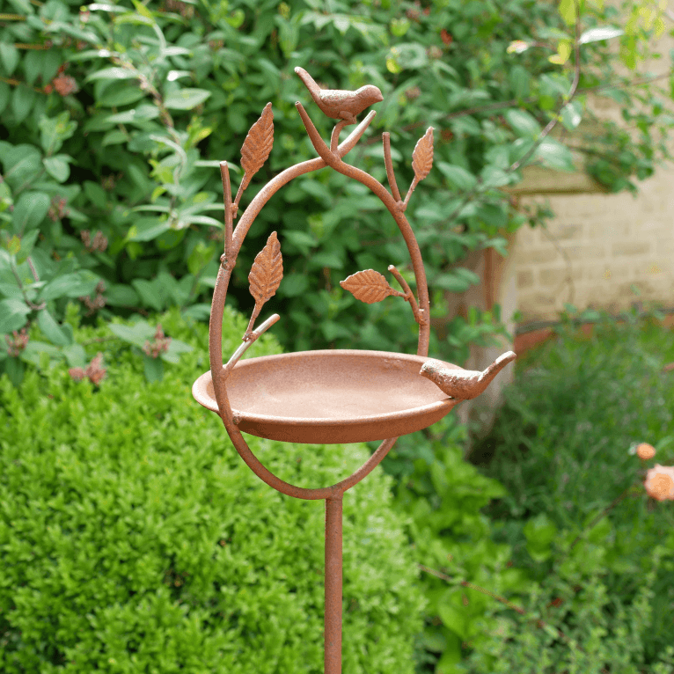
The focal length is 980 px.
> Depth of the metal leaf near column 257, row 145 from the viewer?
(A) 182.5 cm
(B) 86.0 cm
(B) 86.0 cm
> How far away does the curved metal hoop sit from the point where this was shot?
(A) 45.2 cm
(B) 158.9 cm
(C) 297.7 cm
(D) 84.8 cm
(D) 84.8 cm
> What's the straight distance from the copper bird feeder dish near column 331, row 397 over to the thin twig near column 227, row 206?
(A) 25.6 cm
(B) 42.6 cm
(A) 25.6 cm
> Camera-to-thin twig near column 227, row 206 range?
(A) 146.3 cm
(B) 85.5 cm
(B) 85.5 cm
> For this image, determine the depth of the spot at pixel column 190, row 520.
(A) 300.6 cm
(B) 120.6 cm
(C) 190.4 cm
(B) 120.6 cm
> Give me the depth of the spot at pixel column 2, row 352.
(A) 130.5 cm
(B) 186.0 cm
(A) 130.5 cm
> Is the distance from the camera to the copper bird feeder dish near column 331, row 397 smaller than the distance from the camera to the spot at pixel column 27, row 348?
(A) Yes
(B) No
(A) Yes
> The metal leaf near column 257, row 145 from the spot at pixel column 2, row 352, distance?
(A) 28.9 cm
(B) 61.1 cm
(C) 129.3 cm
(B) 61.1 cm
